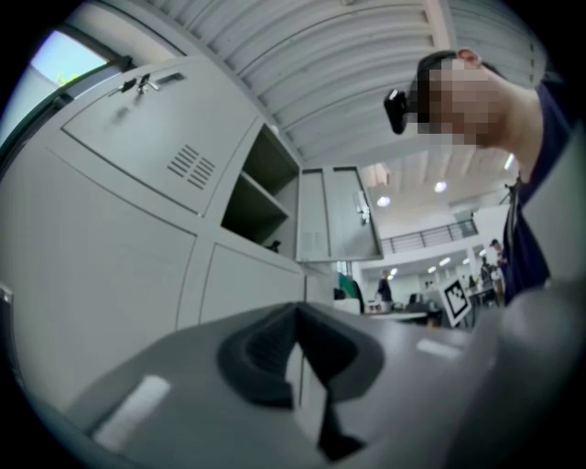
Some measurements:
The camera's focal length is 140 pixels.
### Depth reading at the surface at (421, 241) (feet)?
Its depth is about 15 feet.

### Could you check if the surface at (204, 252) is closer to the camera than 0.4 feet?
No.

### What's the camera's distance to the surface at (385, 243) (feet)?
Close to 18 feet.

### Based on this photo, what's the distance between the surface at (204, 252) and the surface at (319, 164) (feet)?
Just about 6 feet.

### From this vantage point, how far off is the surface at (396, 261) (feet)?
16 feet.

